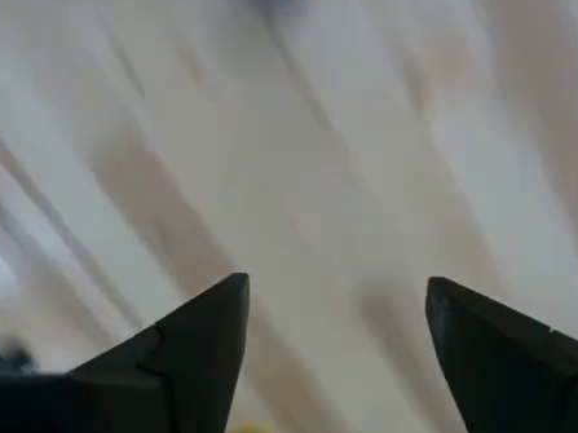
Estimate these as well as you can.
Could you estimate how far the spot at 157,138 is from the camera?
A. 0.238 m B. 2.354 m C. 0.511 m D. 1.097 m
A. 0.238 m
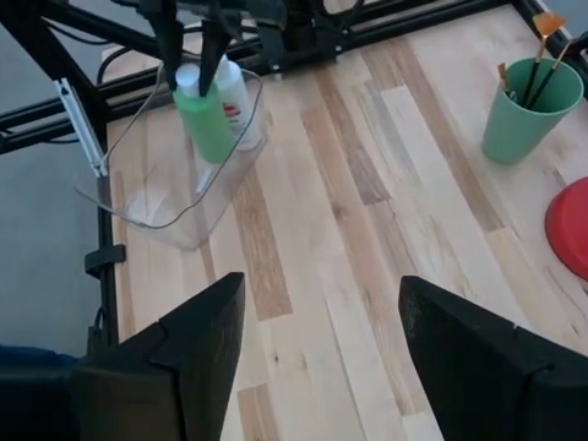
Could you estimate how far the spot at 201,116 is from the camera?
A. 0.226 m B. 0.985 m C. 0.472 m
C. 0.472 m
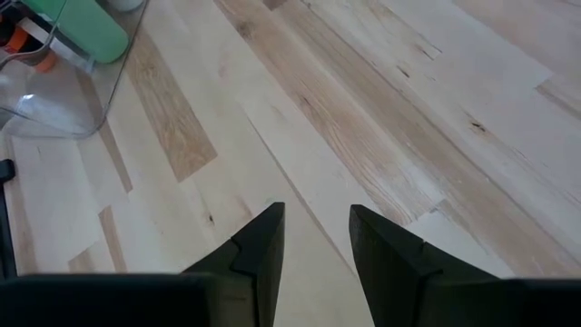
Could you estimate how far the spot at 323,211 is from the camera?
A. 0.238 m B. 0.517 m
A. 0.238 m
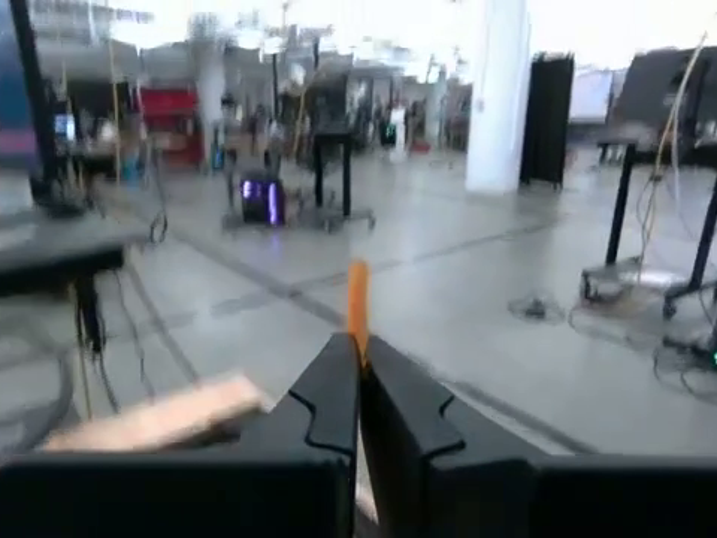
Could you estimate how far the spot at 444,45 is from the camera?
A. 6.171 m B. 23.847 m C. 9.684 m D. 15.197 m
A. 6.171 m
